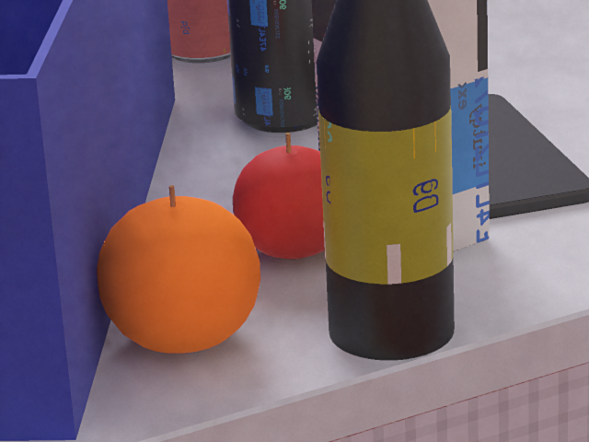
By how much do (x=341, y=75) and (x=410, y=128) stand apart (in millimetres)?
39

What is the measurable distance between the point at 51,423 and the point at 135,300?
2.79 inches

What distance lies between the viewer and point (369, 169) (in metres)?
0.89

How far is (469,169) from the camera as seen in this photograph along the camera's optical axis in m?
1.01

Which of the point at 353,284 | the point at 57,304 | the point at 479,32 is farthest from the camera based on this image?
the point at 479,32

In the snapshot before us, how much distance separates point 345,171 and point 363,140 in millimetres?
19

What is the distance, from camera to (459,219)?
3.350 ft

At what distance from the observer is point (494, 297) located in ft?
3.21

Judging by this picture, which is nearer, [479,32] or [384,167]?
[384,167]

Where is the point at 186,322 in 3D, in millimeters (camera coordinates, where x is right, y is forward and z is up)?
(-49, 908, -46)

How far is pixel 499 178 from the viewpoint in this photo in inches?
42.82

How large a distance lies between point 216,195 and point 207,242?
0.20m

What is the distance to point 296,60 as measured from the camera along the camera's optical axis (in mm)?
1157

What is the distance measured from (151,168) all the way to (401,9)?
29.6 centimetres

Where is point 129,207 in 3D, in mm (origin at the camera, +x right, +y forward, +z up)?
(-86, 1043, 7)

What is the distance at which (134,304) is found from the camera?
0.91 m

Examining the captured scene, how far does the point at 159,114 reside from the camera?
1.17 m

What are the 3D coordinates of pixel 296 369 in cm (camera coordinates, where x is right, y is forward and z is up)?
(0.1, 92.4, -6.9)

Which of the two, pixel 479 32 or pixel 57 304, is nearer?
pixel 57 304

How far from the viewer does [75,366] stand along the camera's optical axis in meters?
0.88

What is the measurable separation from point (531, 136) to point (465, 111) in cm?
14.8

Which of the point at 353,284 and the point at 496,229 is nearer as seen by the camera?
the point at 353,284

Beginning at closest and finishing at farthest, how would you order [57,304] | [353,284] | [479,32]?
[57,304]
[353,284]
[479,32]
